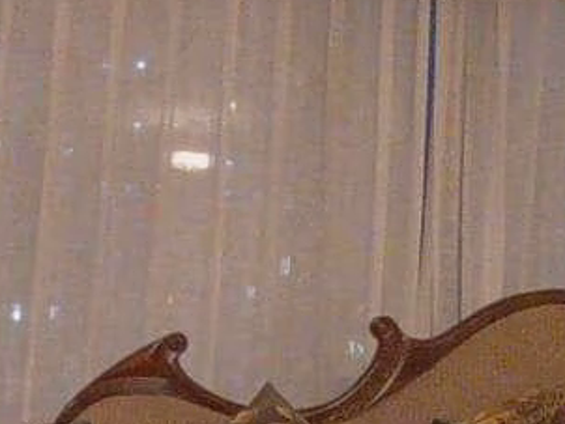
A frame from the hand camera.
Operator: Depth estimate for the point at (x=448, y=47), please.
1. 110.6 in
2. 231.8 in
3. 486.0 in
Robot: 1
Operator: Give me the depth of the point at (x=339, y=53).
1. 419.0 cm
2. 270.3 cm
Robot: 2
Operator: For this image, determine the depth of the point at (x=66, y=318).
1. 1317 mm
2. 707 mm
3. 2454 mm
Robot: 3
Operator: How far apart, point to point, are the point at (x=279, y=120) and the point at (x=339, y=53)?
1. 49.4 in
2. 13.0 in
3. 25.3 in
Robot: 2
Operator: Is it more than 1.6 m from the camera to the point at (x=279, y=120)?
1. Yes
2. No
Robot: 1
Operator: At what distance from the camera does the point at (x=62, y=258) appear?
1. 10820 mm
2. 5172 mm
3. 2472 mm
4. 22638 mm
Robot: 3
